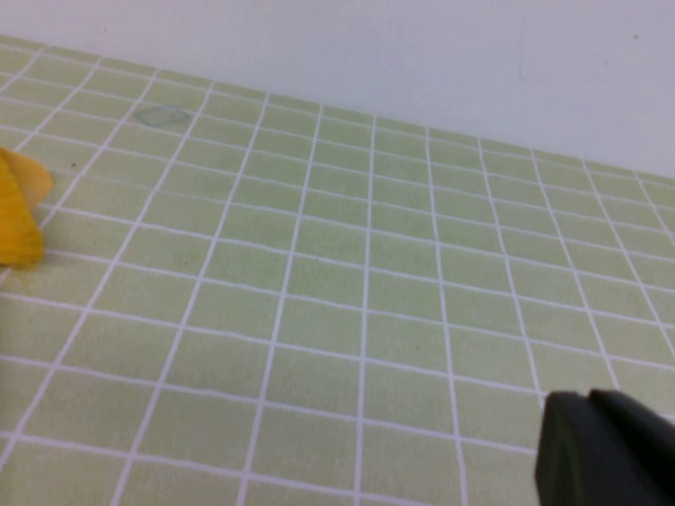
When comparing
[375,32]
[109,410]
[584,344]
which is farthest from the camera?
[375,32]

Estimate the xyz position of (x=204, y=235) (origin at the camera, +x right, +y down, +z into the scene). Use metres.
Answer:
(-0.084, -0.020, 0.410)

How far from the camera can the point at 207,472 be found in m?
0.280

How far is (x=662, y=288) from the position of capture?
474mm

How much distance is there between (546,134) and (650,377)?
27.2cm

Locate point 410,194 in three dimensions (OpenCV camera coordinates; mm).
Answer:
(59, -57, 502)

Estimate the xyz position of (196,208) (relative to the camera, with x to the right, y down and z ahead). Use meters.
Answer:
(-0.093, -0.039, 0.430)

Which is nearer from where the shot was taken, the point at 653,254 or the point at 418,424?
the point at 418,424

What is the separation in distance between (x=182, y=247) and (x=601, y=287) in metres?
0.292

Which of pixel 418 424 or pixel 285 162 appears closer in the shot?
pixel 418 424

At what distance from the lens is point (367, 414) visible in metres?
0.322

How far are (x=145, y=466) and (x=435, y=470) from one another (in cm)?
13.2

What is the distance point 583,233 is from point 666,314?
9.3 cm

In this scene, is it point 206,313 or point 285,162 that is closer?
point 206,313

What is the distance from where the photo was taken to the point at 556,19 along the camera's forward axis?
0.520 meters

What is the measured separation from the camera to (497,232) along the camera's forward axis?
48.5 centimetres

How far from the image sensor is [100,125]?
1.572 feet

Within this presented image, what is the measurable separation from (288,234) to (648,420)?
1.114 ft

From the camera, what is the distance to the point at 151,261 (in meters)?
0.379

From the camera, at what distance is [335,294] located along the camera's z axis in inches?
15.41

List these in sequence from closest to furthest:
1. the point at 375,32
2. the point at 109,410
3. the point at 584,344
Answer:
the point at 109,410 < the point at 584,344 < the point at 375,32

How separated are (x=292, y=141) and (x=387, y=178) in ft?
0.279

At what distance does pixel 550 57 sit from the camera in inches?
21.30
